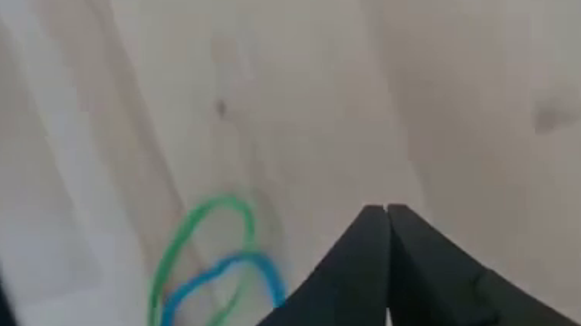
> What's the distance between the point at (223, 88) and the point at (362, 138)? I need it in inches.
2.2 inches.
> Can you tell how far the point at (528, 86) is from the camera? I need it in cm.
17.1 centimetres.
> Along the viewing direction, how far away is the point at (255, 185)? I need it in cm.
19.8 centimetres.
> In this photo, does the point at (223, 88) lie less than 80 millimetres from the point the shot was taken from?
No.
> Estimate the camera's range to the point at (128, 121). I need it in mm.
203 millimetres.
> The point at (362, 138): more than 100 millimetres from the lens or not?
Yes.
